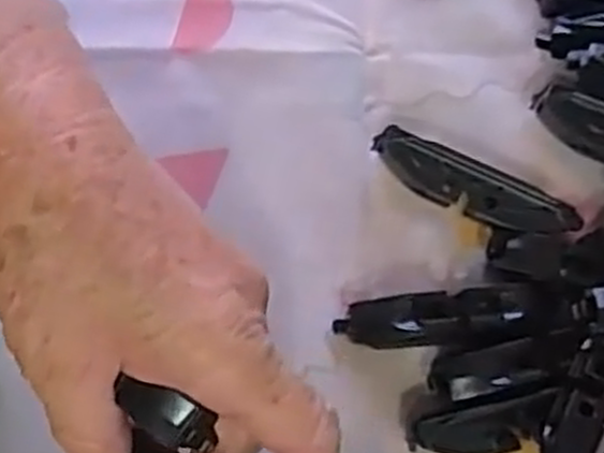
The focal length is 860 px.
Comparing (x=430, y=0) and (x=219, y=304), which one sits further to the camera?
(x=430, y=0)

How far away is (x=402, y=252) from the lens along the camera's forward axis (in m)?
0.351

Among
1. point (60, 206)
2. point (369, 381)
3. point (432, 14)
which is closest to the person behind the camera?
point (60, 206)

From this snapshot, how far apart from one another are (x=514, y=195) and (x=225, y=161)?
11.1 centimetres

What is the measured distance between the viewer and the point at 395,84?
36.0cm

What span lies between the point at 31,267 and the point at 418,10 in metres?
0.217

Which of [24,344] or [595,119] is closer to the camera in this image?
[24,344]

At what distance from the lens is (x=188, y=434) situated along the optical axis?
0.231 meters

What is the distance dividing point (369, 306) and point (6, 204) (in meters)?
0.160

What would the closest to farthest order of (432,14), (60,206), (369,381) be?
(60,206) → (369,381) → (432,14)

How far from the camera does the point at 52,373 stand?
0.221 metres

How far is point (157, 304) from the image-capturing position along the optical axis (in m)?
0.213

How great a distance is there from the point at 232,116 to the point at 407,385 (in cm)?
12.6

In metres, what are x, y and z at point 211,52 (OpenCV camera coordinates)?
(-0.037, -0.071, 0.350)

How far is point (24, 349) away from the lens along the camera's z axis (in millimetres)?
219

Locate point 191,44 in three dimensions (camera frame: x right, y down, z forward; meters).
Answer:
(-0.046, -0.074, 0.351)

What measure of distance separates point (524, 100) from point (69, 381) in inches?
8.94

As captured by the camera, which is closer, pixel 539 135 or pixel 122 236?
pixel 122 236

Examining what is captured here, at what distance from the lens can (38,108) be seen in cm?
21.4

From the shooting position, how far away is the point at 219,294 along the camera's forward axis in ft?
0.724

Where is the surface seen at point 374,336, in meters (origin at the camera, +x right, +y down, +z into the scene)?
(0.027, 0.042, 0.335)

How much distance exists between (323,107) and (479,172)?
66 mm

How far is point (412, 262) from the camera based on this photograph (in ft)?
1.150
